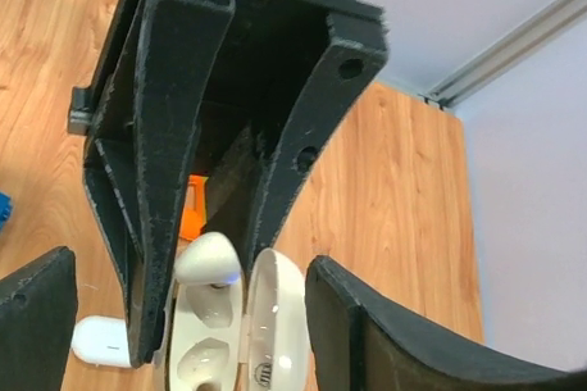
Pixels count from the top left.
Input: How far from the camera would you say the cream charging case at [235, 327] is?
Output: Approximately 6.6 inches.
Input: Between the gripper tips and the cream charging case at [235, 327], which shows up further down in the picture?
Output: The cream charging case at [235, 327].
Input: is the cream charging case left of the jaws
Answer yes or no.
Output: No.
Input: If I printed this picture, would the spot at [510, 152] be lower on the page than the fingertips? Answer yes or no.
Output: No.
